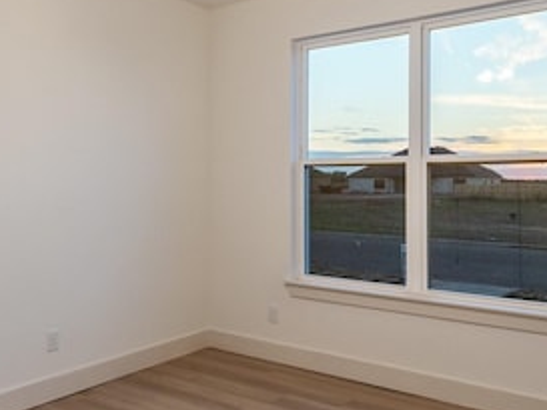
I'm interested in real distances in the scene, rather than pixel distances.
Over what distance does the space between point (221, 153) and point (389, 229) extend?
56.5 inches

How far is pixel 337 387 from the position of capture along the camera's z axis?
11.9 ft

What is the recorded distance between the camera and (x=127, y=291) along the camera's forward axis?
12.3 feet

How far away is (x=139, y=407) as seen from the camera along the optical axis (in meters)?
3.20

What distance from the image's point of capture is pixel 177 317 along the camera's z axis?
4143 millimetres

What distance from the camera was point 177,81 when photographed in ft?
13.4

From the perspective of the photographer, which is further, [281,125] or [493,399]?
[281,125]

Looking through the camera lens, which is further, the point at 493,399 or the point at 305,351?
the point at 305,351

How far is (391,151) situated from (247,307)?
5.16ft

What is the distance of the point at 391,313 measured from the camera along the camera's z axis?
11.9 feet

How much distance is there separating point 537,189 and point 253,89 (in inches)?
79.6

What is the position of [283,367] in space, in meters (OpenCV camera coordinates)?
(0.06, 1.12, 3.99)

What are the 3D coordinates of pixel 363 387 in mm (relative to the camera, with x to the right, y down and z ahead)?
(552, 1136, 3633)

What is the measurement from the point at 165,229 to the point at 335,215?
123cm

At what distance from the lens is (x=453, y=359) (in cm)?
340

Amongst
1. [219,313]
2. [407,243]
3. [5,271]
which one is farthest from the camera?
[219,313]

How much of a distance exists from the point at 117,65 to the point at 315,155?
152 centimetres

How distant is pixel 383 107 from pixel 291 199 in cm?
90

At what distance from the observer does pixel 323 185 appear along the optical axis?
4.03 meters

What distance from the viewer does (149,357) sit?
389 centimetres

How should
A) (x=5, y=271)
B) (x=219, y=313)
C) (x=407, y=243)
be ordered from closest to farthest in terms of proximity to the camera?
(x=5, y=271), (x=407, y=243), (x=219, y=313)

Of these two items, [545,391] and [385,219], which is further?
[385,219]

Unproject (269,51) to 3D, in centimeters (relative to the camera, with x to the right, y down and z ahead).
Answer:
(-4, -114, 405)
